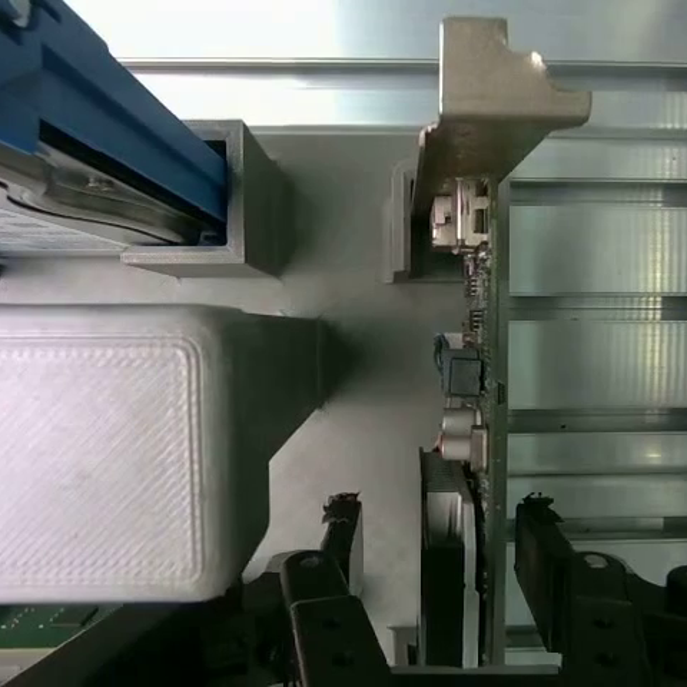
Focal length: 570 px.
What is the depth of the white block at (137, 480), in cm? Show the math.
True size ≈ 2.7 cm
Endpoints: (137, 305), (137, 601)
Size in the image = 601 - 305 = 296 px
Depth = focal length · true size / size in the image = 570 · 2.7 / 296 = 5.2 cm
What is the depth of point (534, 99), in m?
0.069
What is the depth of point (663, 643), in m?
0.091
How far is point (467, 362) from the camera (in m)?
0.126
